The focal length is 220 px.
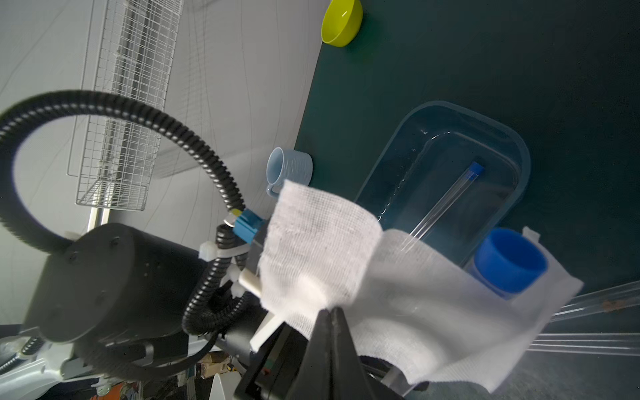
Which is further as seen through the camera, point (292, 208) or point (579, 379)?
point (579, 379)

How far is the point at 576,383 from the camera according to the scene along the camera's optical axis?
0.660 ft

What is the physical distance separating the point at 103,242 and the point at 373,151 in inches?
15.28

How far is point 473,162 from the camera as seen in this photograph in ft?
0.940

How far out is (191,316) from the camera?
0.446 ft

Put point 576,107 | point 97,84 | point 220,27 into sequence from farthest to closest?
point 220,27 → point 97,84 → point 576,107

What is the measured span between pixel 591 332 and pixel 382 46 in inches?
19.23

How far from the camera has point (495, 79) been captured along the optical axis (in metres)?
0.290

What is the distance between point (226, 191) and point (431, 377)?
13.4 centimetres

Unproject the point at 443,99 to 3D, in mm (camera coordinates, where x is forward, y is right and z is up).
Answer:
(339, 177, 136)

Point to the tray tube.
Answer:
[447,204]

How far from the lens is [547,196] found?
23.5 centimetres

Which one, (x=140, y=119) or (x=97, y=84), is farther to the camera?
(x=97, y=84)

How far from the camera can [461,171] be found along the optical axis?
300mm

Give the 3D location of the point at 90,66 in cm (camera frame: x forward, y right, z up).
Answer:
(42.1, -44.4, 22.6)

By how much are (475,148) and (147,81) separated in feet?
2.013

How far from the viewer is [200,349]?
174mm

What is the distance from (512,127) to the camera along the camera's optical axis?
10.51 inches
